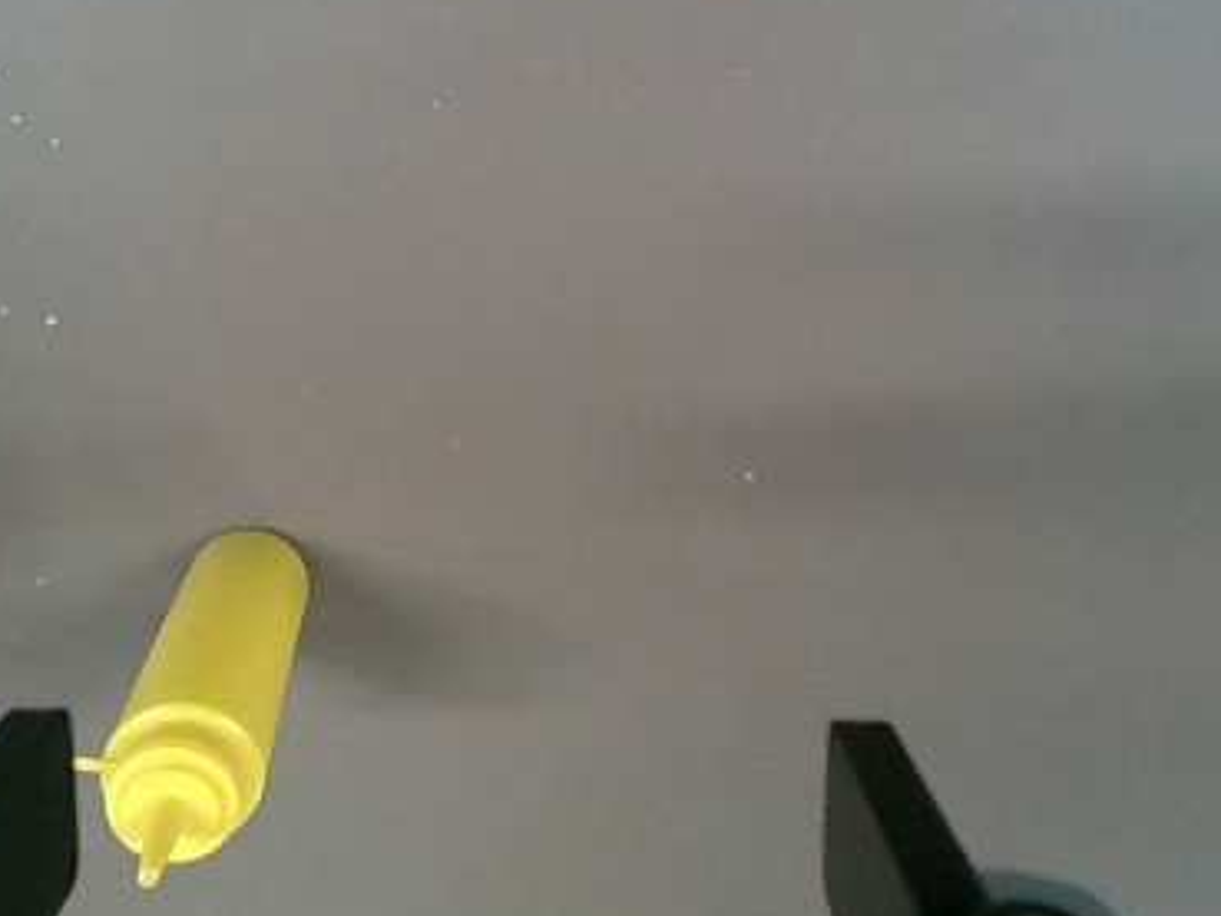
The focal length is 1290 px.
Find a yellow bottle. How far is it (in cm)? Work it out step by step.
Pixel: (183, 768)
Opposite edges: (141, 677), (273, 739)
Size in pixels = √((273 − 141)² + (739 − 677)²) = 146 px
Actual size ≈ 4.5 cm
Distance = focal length × actual size / size in pixels = 1290 × 4.5 / 146 = 39.8 cm
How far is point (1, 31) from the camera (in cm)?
46.5
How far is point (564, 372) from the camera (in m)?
0.49
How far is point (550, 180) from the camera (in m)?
0.48
